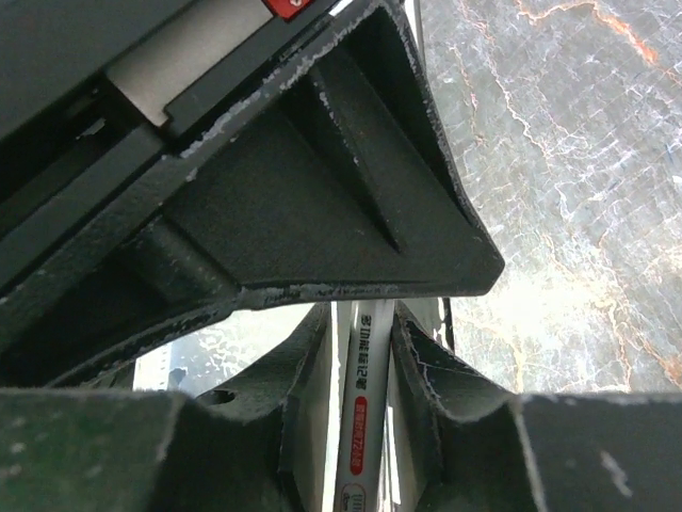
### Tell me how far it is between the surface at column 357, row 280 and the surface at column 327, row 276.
Roughly 0.8 centimetres.

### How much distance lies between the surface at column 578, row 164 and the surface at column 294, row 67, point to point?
Roughly 27.7 centimetres.

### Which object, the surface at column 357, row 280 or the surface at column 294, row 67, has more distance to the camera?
The surface at column 357, row 280.

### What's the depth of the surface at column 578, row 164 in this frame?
Roughly 29.7 centimetres.

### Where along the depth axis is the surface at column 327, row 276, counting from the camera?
Roughly 9.5 centimetres.

